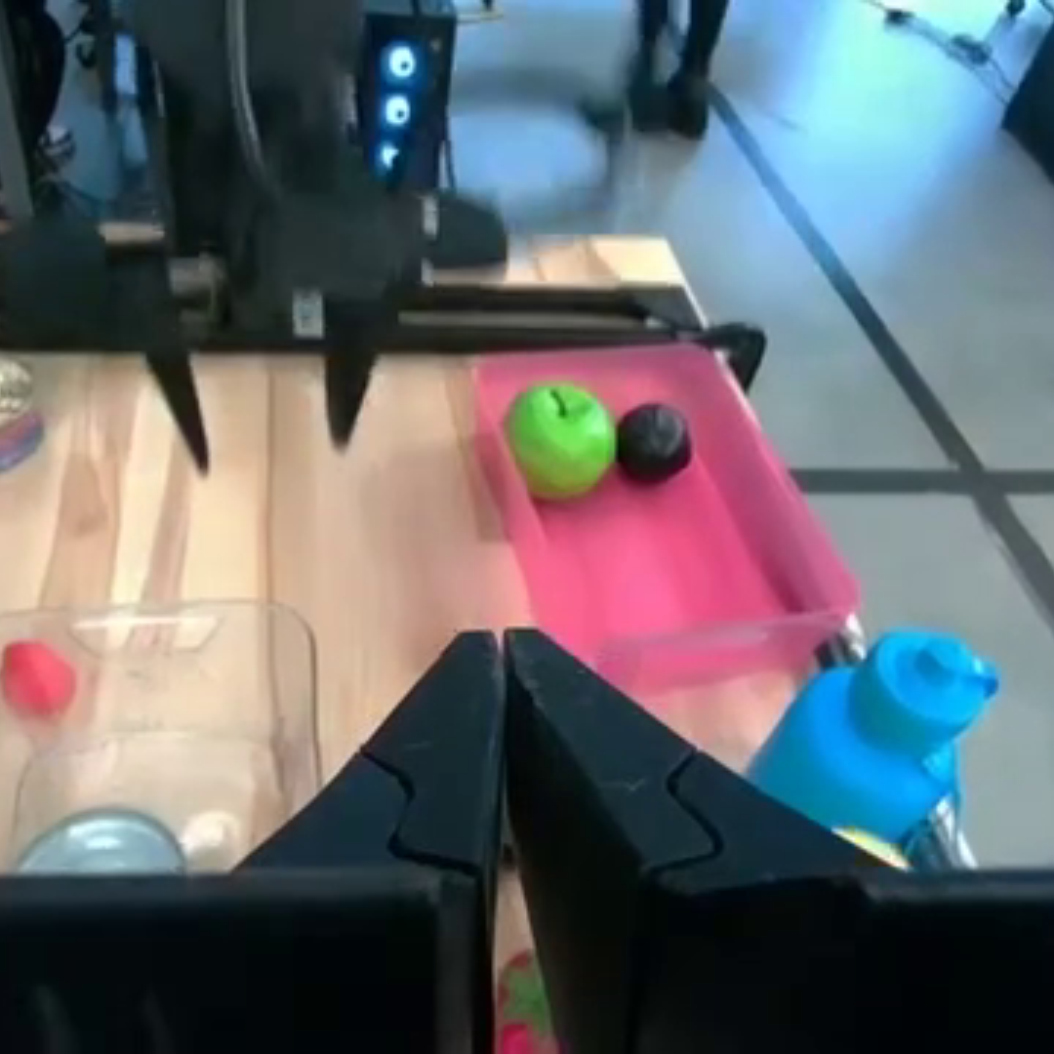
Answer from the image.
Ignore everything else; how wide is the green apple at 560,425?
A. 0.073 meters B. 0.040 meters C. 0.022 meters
A.
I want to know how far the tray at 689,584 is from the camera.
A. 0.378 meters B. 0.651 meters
B.
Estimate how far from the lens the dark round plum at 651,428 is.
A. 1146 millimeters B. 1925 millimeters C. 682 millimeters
C.
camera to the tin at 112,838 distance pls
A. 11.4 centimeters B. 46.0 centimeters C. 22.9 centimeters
B.
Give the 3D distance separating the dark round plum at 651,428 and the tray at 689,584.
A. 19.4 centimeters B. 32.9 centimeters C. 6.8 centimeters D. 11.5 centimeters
D.
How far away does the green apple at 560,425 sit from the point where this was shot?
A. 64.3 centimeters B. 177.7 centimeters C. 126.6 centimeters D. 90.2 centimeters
A.
